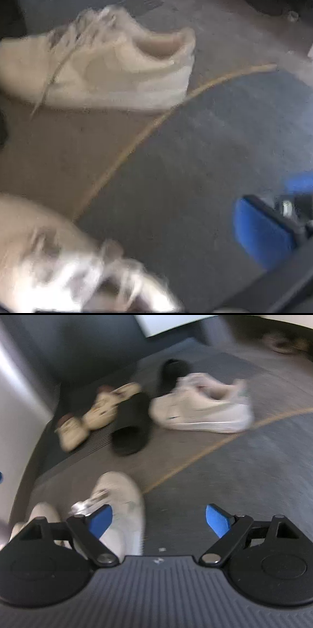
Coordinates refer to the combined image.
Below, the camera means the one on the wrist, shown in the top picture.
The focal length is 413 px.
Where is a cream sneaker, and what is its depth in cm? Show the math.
Position in the image: (101, 66)
Opposite edges: (90, 109), (93, 9)
Size in the image = √((93 − 90)² + (109 − 9)²) = 100 px
Physical size ≈ 13.2 cm
Depth = focal length × physical size ÷ size in the image = 413 × 13.2 ÷ 100 = 54.5 cm
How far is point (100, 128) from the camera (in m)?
0.535
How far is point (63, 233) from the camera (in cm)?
34.0
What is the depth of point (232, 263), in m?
0.418
